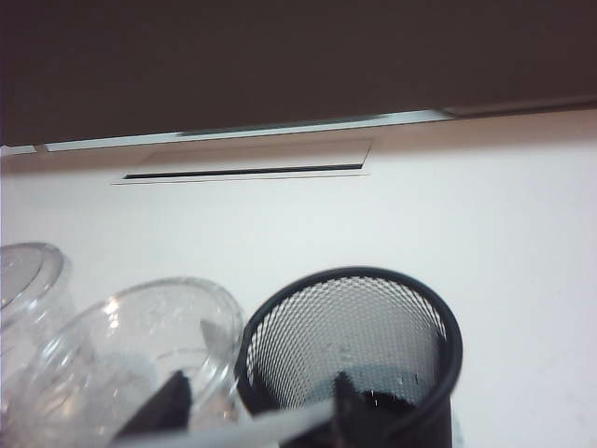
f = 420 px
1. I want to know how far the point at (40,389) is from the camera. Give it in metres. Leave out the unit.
0.167
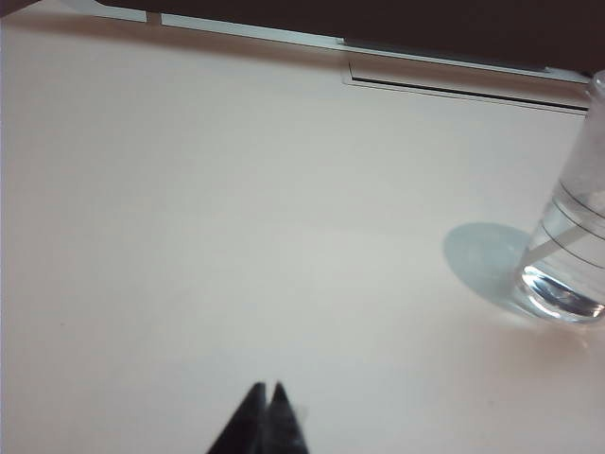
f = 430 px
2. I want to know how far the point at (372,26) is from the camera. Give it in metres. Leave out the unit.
0.699
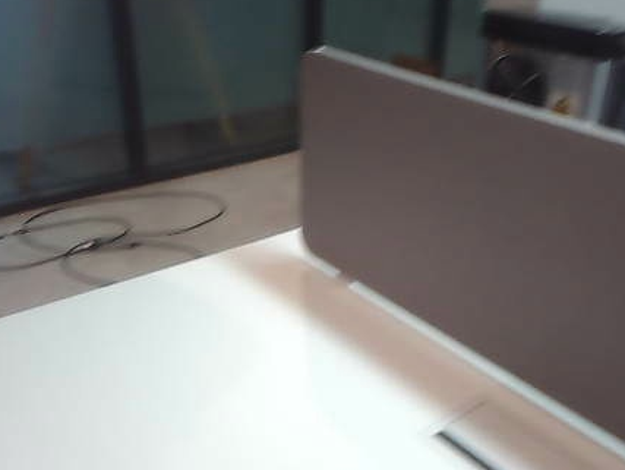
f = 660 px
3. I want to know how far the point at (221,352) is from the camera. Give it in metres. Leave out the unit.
0.867
